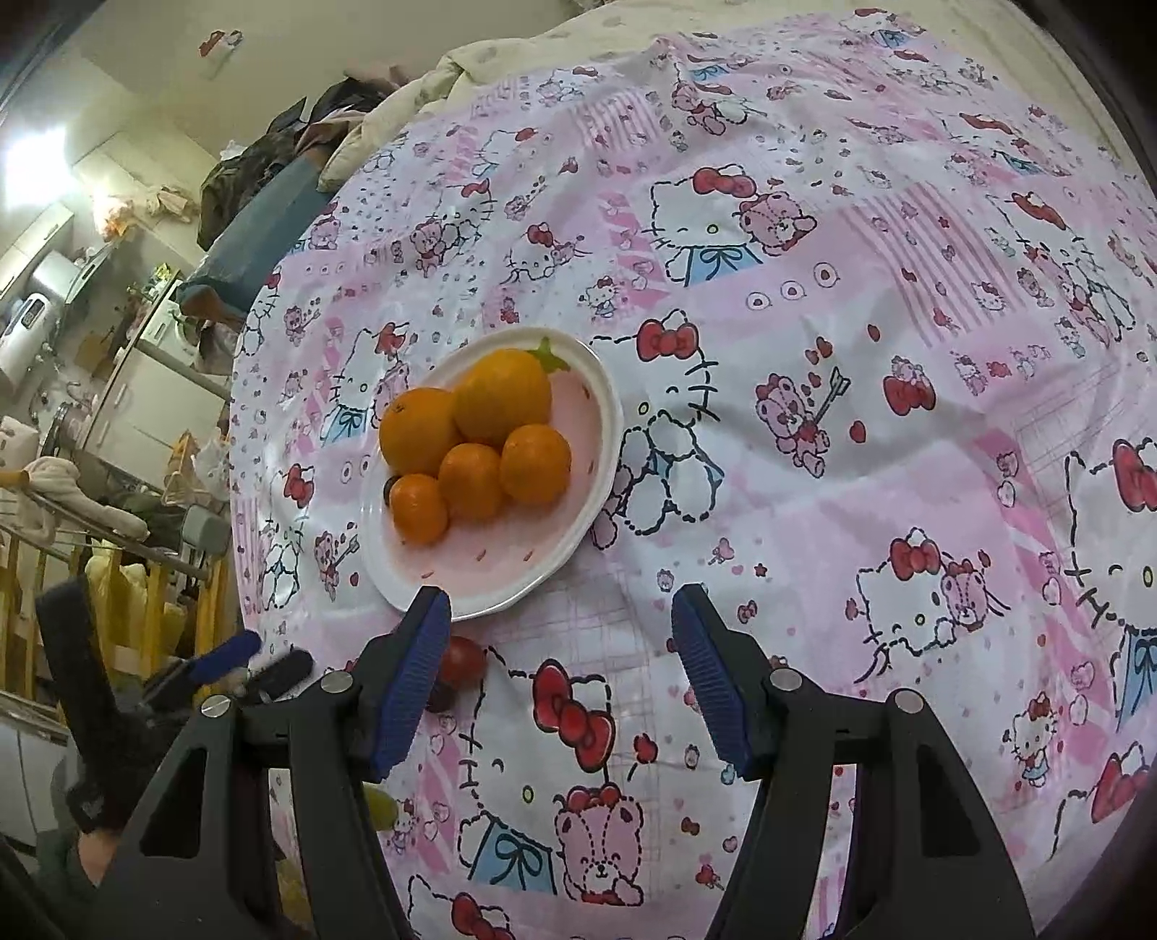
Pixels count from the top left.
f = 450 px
gripper opening for the small orange at pixel (536, 455): 4cm
measured depth of the plate at pixel (488, 566): 25cm
distance camera to the pink Hello Kitty cloth at pixel (861, 291): 18cm
depth reading for the small orange at pixel (536, 455): 23cm
